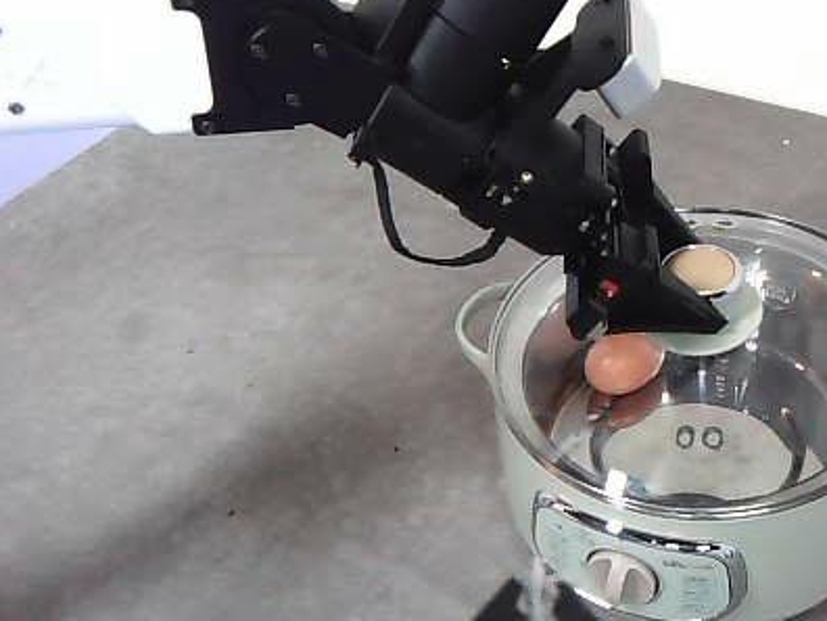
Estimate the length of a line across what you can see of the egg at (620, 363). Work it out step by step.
Physical size: about 4.9 cm
Edges: (585, 363), (660, 363)
Apparent size = 660 - 585 = 75 px
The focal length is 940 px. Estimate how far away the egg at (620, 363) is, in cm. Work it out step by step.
Distance = focal length * physical size / apparent size = 940 * 4.9 / 75 = 61.4 cm
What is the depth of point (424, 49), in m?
0.374
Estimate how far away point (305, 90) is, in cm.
37.4
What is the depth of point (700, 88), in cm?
93.9
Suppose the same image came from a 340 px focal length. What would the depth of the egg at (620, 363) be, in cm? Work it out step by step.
Distance = focal length * physical size / apparent size = 340 * 4.9 / 75 = 22.2 cm
